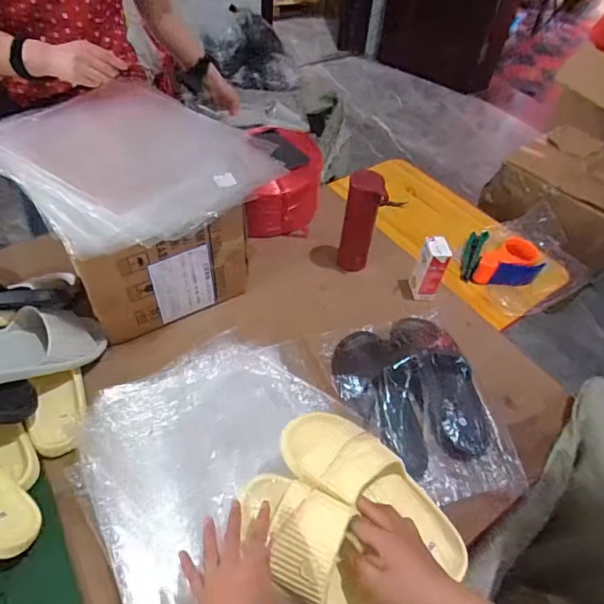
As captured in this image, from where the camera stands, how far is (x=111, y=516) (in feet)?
1.976

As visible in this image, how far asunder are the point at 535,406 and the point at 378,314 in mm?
324

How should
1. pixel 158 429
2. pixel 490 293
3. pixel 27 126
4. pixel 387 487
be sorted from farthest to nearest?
pixel 490 293 > pixel 27 126 > pixel 158 429 > pixel 387 487

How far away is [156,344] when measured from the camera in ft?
2.801

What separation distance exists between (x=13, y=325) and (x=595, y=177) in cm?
166.0

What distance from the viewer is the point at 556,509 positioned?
76.5 centimetres

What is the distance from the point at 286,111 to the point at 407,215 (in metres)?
0.464

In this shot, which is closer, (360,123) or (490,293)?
(490,293)

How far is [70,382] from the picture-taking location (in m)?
0.744

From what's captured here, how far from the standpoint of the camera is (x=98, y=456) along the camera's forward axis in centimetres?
64.5

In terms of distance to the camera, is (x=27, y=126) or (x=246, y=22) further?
(x=246, y=22)

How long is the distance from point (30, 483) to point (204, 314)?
0.395 meters

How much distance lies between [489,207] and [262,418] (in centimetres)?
124.2

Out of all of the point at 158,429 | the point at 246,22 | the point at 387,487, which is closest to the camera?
the point at 387,487

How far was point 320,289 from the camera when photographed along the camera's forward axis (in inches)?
37.97

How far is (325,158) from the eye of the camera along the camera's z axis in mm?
1219

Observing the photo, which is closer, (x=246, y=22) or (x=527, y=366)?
(x=527, y=366)

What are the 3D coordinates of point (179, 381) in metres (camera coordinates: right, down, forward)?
(-0.203, 0.131, 0.758)

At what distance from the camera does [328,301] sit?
0.957 m

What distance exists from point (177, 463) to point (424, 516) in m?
0.351

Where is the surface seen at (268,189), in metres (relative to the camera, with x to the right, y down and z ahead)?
(-0.071, -0.236, 0.958)

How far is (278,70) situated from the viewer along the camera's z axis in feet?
7.314

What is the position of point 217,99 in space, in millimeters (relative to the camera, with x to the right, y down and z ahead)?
(-225, -538, 1214)
